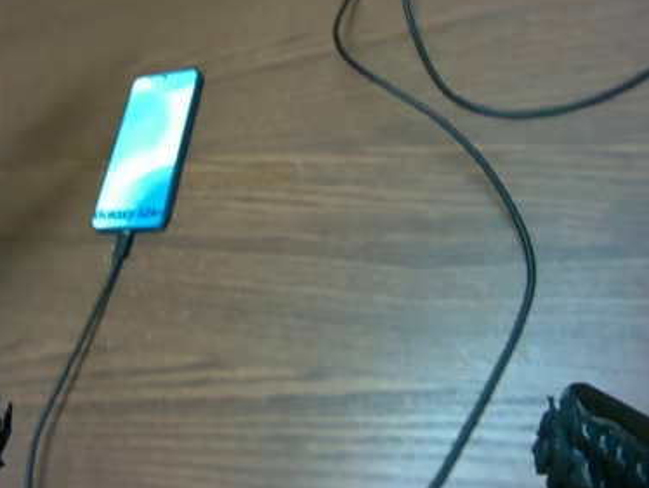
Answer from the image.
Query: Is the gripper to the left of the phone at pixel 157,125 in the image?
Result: no
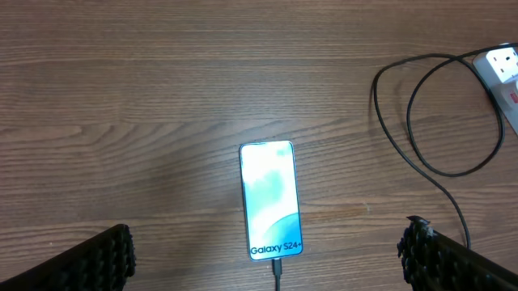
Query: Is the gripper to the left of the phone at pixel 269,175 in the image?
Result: yes
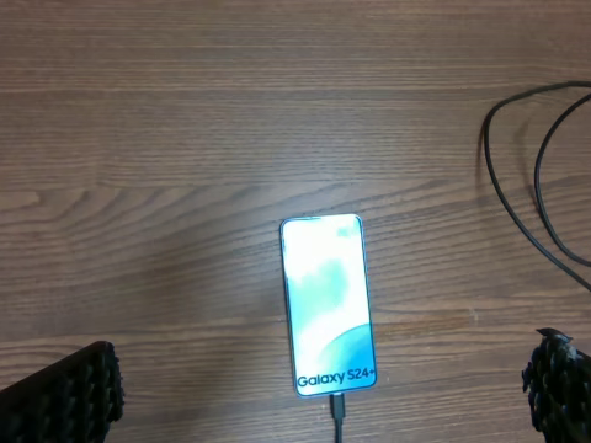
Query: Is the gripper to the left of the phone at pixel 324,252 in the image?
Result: yes
